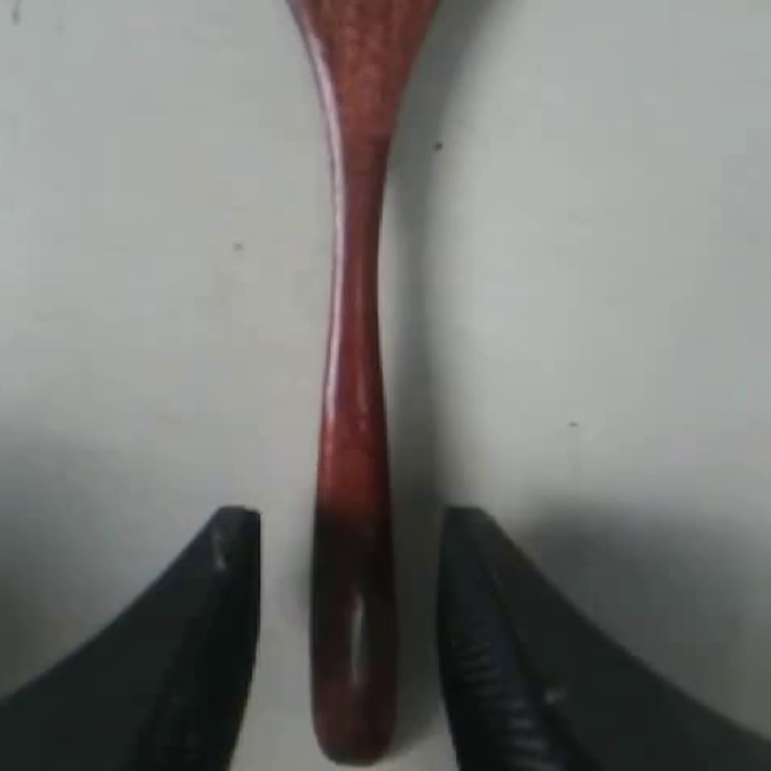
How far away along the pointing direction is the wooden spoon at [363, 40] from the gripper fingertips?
Close to 28 millimeters.
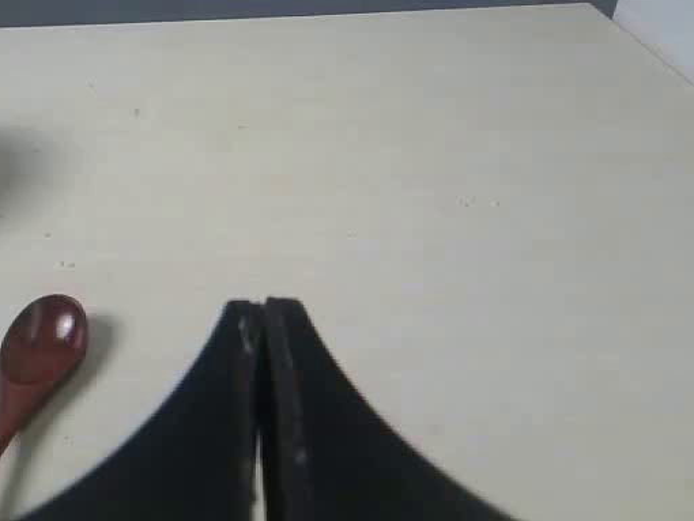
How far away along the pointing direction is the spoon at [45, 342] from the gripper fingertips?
Close to 168 millimeters.
